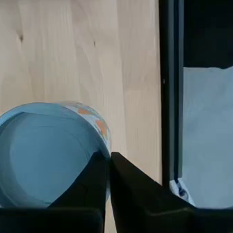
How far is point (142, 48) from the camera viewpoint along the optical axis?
0.837 ft

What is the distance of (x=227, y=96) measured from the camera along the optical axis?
1.504 metres

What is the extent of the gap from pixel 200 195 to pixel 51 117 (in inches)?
67.52

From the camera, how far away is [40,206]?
0.377ft

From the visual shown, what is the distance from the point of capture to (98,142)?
0.108 metres

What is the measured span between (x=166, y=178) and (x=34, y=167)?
0.757 feet

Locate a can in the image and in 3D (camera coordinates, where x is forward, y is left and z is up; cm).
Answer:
(42, 161), at (11.7, 4.0, -2.4)

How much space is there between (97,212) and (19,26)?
20.4 cm

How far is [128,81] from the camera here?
256mm

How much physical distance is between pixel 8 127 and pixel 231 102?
1.624 m

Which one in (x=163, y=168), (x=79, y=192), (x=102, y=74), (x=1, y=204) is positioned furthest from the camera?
(x=163, y=168)

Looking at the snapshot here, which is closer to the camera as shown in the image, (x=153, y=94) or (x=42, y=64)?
(x=42, y=64)

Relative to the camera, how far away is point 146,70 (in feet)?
0.862

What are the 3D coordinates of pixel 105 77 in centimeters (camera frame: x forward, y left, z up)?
(24.2, 1.3, 4.1)

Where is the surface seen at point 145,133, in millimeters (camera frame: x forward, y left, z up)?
(282, -34, -20)

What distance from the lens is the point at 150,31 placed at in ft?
0.836

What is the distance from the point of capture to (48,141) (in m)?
0.115

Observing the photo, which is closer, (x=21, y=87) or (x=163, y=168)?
(x=21, y=87)
